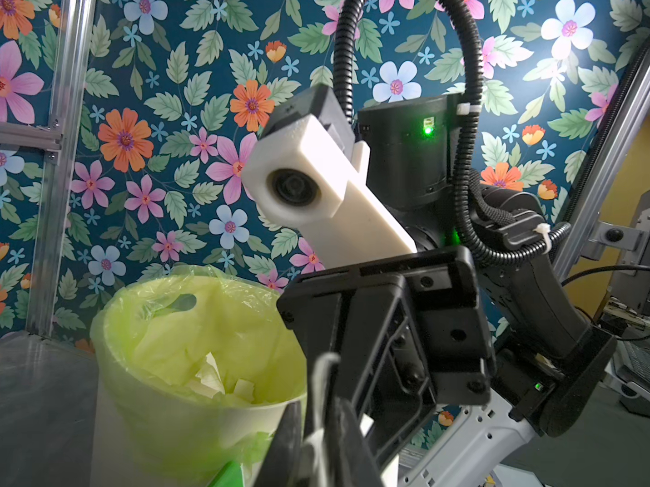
In the gripper's forward direction, the gap from the tips to the thin white paper receipt slip at <320, 394> measures 1.4 centimetres.
